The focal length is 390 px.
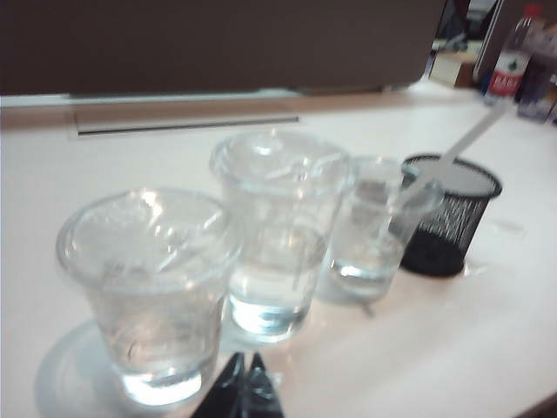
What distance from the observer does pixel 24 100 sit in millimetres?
660

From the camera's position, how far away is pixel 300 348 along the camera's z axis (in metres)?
0.307

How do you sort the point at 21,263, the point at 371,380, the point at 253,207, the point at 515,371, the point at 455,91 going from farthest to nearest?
the point at 455,91, the point at 21,263, the point at 515,371, the point at 371,380, the point at 253,207

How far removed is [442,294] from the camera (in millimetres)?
376

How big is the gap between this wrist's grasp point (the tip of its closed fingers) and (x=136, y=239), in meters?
0.138

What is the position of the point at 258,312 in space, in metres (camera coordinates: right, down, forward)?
(-0.020, 0.075, 0.289)

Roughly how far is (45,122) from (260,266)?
20.63 inches

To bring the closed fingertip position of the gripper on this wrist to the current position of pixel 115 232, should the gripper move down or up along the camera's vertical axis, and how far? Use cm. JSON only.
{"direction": "up", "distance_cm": 2.6}

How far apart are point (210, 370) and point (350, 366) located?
0.345 feet

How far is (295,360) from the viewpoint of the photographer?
11.72 inches

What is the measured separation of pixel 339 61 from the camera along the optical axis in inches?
34.06

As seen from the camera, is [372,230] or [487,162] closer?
[372,230]

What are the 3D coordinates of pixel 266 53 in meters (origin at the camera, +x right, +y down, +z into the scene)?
(-0.038, -0.308, 0.780)

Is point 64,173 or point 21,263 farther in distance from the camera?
point 64,173

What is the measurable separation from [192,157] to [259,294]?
0.338 m

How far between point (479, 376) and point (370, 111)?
63.8 centimetres

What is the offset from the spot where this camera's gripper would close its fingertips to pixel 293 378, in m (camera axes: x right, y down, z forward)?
(0.015, 0.083, 0.190)

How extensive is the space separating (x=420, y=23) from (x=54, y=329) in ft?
3.038

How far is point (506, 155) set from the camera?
708 millimetres

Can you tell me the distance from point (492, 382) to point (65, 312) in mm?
333

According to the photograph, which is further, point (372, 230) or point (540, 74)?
point (540, 74)

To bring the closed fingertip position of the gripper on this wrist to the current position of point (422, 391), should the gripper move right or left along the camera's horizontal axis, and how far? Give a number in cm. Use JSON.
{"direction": "right", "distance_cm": 10.8}

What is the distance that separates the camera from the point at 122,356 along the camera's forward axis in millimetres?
225

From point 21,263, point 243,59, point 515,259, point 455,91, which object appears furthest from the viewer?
point 455,91

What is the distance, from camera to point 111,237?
0.685ft

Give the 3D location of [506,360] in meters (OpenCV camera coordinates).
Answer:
(0.178, 0.121, 0.319)

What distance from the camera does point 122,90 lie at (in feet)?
2.302
